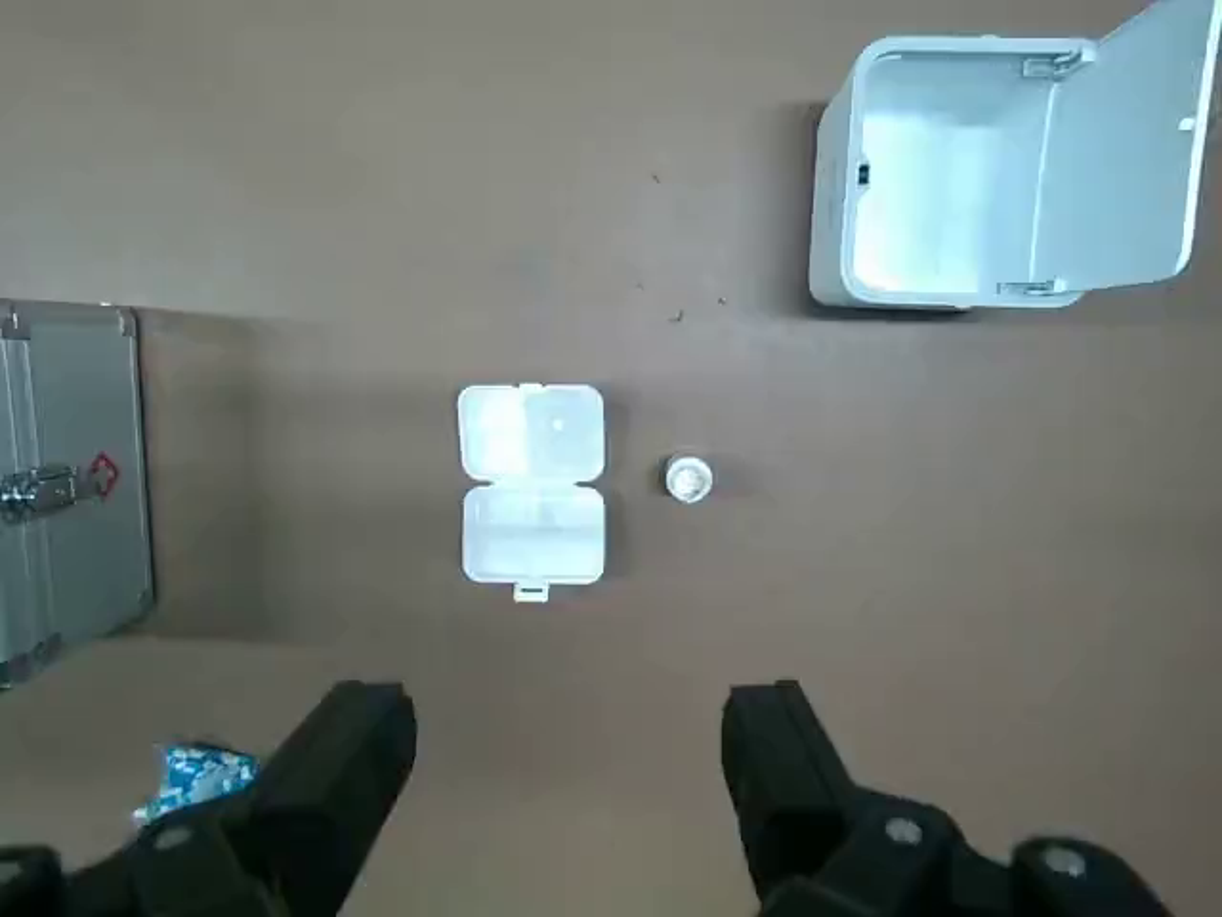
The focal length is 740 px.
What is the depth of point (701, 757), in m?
0.620
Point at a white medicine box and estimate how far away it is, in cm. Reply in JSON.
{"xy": [995, 170], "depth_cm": 51.9}
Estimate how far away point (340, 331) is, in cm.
57.2
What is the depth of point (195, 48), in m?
0.540
